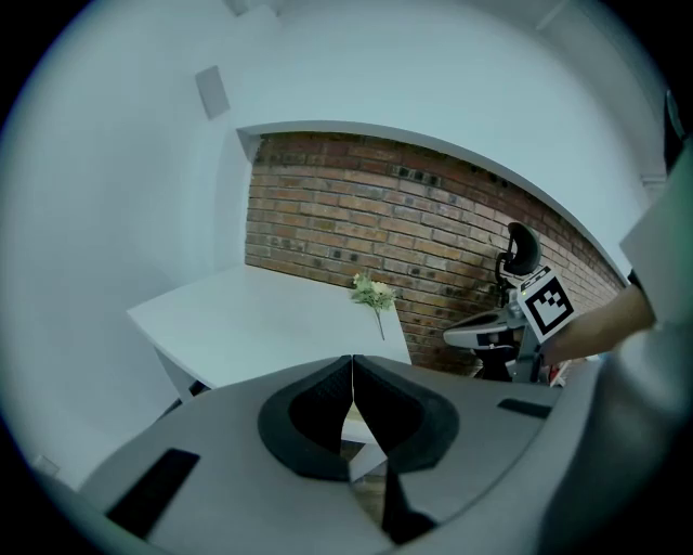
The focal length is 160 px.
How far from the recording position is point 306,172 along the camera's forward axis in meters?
0.657

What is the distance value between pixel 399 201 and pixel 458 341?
0.607 m

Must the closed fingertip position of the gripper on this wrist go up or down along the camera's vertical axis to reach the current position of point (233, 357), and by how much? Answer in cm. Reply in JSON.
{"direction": "down", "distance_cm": 11.6}

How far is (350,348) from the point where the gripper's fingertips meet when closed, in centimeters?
31.2

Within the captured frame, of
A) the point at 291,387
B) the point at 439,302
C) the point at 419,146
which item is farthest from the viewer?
the point at 439,302

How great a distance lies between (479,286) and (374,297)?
561 mm

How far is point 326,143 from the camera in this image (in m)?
0.611

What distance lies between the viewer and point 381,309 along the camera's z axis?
2.049 ft

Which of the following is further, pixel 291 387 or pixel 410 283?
pixel 410 283

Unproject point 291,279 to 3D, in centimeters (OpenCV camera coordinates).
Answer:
(-26.6, 1.3, 74.6)

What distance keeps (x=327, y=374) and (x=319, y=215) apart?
71.2 cm

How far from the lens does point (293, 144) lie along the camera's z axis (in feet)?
2.048

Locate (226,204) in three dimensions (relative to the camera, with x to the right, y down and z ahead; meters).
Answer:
(-0.548, -0.326, 0.604)

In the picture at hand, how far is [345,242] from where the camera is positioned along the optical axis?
2.362 ft

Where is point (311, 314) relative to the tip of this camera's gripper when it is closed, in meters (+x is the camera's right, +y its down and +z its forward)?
(-0.126, 0.069, 0.394)

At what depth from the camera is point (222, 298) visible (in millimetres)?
462

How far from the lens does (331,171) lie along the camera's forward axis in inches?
25.41

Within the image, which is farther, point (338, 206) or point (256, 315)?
point (338, 206)

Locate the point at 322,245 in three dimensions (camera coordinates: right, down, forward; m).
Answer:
(-0.120, -0.142, 0.735)

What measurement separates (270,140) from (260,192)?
27.3 cm

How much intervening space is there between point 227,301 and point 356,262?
53.1 cm

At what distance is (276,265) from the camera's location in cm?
78.5

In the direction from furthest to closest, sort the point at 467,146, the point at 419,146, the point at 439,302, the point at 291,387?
the point at 439,302 > the point at 419,146 > the point at 467,146 > the point at 291,387

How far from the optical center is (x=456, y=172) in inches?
22.65

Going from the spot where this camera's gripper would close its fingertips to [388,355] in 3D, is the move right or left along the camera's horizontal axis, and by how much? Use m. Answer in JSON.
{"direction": "right", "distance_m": 0.094}

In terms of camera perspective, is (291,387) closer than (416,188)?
Yes

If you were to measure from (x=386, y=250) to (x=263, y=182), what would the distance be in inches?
26.73
